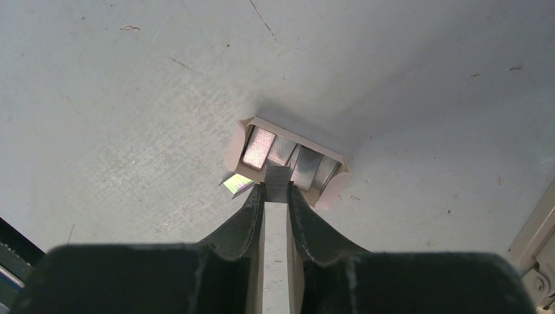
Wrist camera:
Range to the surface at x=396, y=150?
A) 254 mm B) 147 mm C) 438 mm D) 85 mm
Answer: B
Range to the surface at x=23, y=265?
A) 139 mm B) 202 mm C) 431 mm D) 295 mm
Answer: D
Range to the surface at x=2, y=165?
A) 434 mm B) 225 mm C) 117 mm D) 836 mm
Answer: B
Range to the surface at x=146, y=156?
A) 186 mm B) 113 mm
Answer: A
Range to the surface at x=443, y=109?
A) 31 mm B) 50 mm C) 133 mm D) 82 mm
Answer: C
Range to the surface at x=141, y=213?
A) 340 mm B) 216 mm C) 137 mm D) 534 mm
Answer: B
